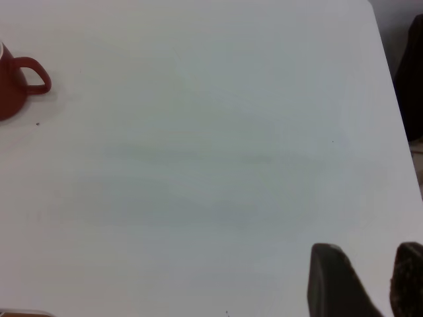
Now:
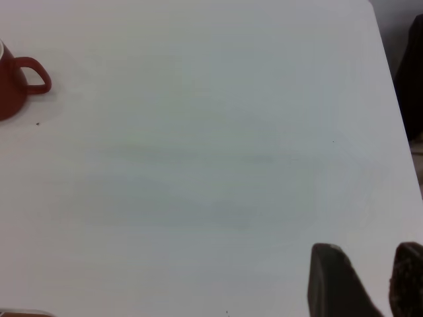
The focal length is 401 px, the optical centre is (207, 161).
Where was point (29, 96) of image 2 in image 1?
[29, 96]
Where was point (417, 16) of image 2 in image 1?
[417, 16]
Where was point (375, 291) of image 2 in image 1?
[375, 291]
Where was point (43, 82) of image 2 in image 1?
[43, 83]
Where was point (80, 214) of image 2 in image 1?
[80, 215]
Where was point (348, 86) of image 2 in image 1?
[348, 86]
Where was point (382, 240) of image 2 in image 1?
[382, 240]
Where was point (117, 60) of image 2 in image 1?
[117, 60]
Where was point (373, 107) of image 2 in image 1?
[372, 107]
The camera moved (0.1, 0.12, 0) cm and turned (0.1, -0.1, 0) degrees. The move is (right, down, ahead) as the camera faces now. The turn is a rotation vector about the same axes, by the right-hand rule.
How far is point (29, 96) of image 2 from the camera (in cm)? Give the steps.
Same point in image 1: (29, 96)
Lens distortion: small
With the camera's turn undone = (29, 96) rotated by (-0.1, 0.1, 0) degrees = (30, 97)
Disparity in x = 30 - 29 = 1 px, too small to triangulate
Depth by eye ≈ 56.1 cm
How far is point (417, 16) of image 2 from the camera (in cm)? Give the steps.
Same point in image 1: (417, 16)
Lens distortion: small
With the camera's turn undone = (417, 16) rotated by (-0.1, 0.1, 0) degrees = (418, 17)
Disparity in x = 418 - 417 = 1 px, too small to triangulate
Depth by eye ≈ 64.3 cm
